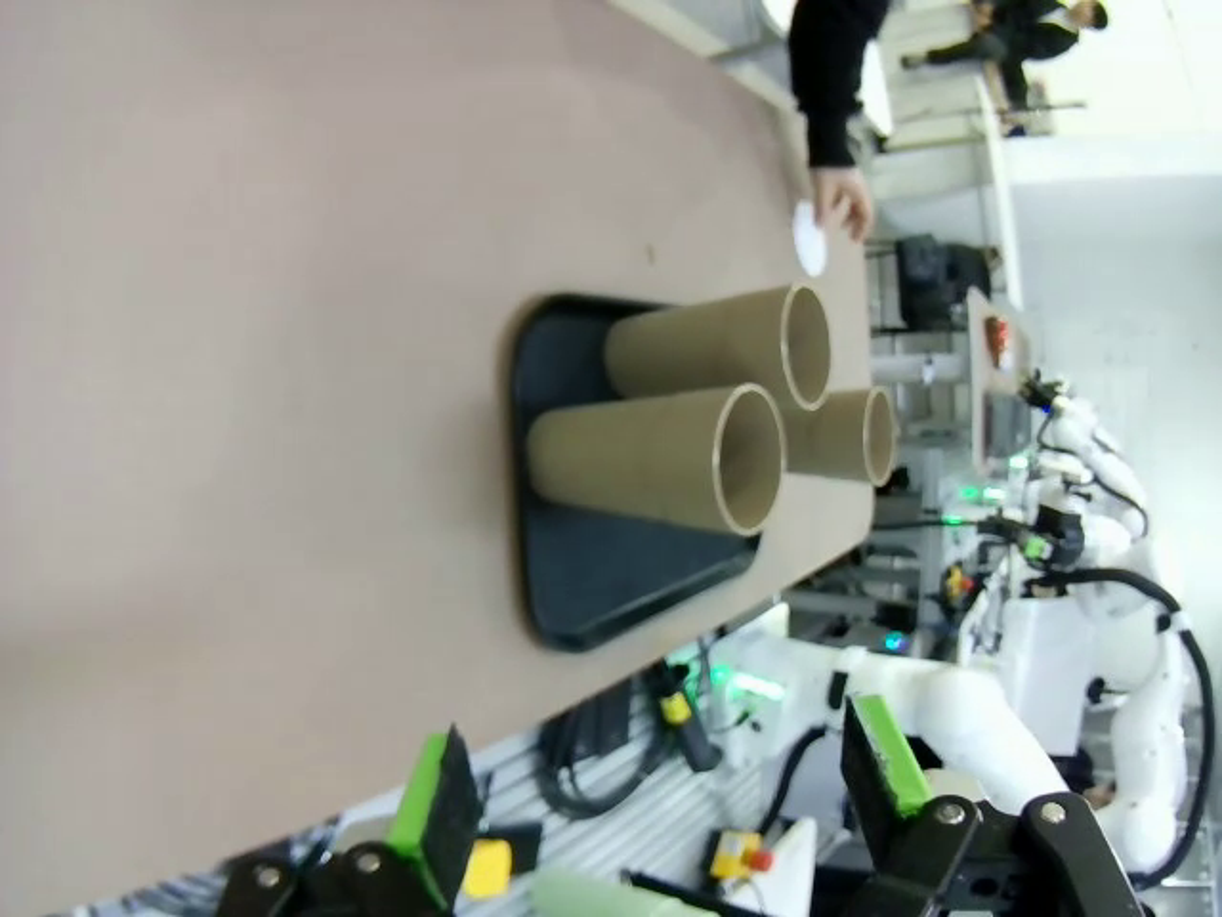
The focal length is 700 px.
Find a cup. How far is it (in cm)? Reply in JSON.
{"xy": [694, 459], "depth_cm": 37.0}
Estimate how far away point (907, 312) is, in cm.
315.9
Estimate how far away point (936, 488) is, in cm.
239.1
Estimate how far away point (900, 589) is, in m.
2.689
